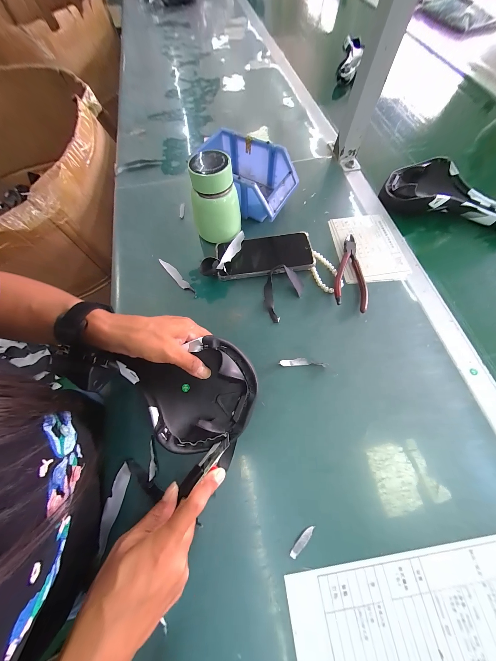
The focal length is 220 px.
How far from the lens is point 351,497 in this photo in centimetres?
26.5

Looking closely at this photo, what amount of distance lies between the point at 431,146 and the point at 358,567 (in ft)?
4.03

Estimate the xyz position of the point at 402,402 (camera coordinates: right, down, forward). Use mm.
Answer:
(215, 100, 304)

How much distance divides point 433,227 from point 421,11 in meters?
1.17

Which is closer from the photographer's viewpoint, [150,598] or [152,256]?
[150,598]

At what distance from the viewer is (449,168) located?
0.44 meters

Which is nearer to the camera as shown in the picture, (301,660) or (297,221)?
(301,660)

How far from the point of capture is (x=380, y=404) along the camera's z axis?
30.4cm

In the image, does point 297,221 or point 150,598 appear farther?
point 297,221

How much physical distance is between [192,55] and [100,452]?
120.5 centimetres

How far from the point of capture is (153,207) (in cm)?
46.8

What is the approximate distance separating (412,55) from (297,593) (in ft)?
4.96

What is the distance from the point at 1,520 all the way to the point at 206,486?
0.14 m

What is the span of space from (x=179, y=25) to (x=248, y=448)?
1491mm

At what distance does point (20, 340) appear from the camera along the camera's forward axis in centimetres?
23.4

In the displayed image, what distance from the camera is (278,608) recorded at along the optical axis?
0.23m

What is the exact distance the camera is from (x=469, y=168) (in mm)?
805

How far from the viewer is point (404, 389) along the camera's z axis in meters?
0.31

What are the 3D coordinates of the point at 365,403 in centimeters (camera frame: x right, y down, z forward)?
(16.5, 10.2, 30.5)

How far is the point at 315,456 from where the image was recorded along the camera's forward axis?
287mm

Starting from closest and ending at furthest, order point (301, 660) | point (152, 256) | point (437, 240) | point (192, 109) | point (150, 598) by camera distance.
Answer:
point (150, 598) → point (301, 660) → point (152, 256) → point (437, 240) → point (192, 109)

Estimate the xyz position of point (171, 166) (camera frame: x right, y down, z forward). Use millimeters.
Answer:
(-175, -377, 501)

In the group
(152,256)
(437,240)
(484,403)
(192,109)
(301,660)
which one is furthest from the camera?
(192,109)
